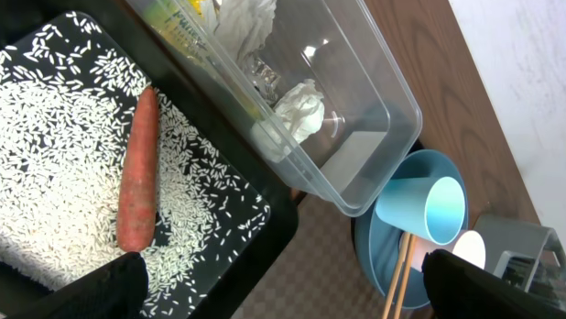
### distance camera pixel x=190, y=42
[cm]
23.4 centimetres.

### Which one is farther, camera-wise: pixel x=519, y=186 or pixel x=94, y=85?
Pixel x=519, y=186.

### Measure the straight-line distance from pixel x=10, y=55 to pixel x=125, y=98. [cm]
7.4 centimetres.

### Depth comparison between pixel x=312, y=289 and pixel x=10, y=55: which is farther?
Pixel x=312, y=289.

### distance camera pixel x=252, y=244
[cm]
30.3 centimetres.

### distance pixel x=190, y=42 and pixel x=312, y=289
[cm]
29.0 centimetres.

